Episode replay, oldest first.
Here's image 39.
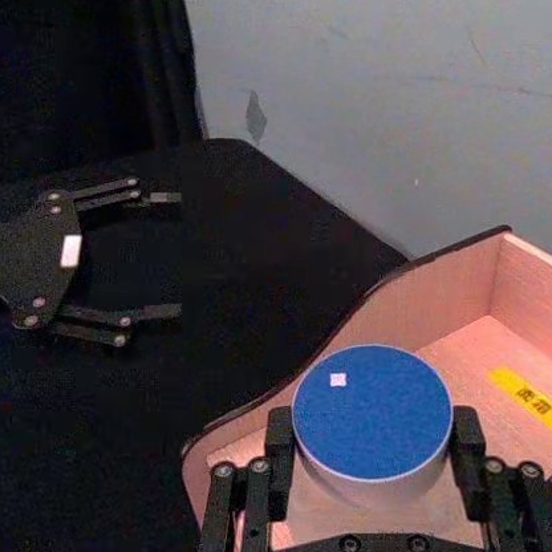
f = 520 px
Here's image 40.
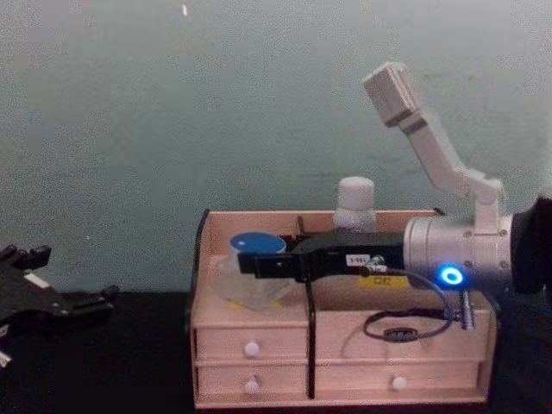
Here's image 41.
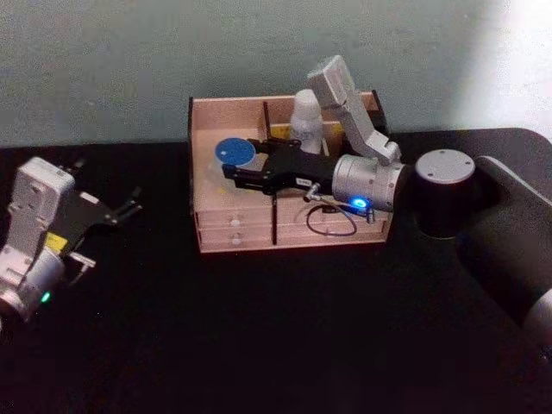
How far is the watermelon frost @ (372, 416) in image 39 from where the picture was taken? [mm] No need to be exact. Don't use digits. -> one hundred forty-eight millimetres
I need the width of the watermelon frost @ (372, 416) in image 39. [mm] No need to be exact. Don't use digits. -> forty-four millimetres
